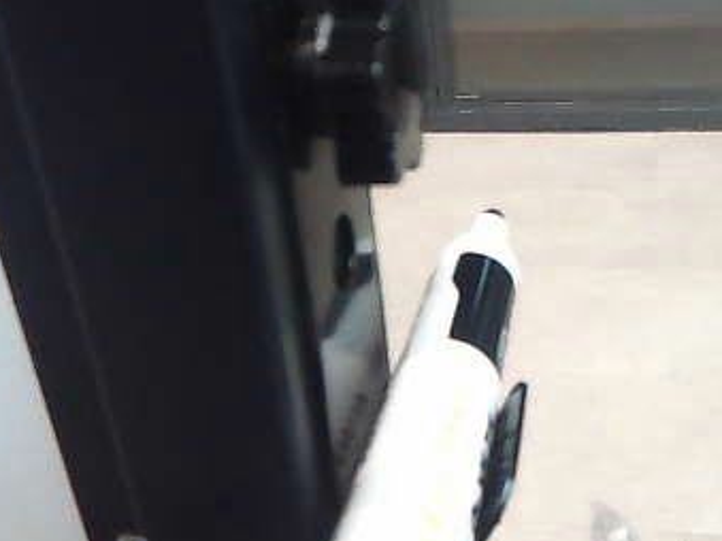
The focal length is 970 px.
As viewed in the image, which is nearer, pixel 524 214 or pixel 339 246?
pixel 339 246

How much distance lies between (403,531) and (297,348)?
0.078 ft

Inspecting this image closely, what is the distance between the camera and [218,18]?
7.9cm

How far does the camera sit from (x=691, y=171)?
2018 millimetres

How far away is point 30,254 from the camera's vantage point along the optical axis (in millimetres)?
101

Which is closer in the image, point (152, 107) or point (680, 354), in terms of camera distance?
point (152, 107)

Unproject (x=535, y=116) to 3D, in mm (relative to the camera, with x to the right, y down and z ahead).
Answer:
(414, -367, 2255)

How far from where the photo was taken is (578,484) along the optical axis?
4.204 feet

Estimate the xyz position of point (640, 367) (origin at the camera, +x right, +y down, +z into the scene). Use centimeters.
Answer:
(43.0, 15.1, 147.6)

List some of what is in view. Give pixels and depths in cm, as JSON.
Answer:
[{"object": "white pen", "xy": [422, 478], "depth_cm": 11.2}]

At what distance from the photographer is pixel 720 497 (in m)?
1.228

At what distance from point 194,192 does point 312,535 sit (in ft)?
0.141

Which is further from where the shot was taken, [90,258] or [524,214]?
[524,214]

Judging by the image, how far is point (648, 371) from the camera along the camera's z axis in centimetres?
146.3

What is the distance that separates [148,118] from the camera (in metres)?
0.084

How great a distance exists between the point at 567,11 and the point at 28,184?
7.216 feet

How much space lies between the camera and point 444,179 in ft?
6.950
